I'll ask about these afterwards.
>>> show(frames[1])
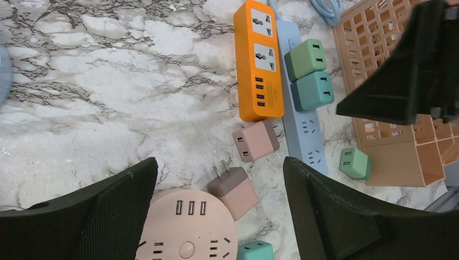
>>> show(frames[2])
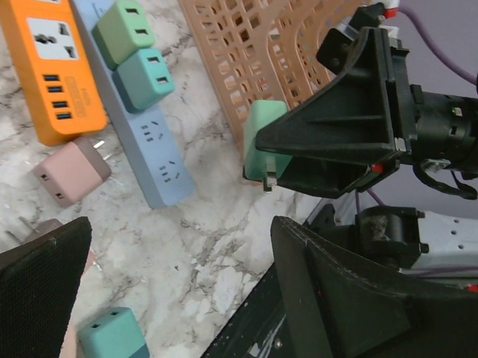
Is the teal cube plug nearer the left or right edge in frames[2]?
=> left
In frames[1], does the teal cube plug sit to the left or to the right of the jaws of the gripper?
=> right
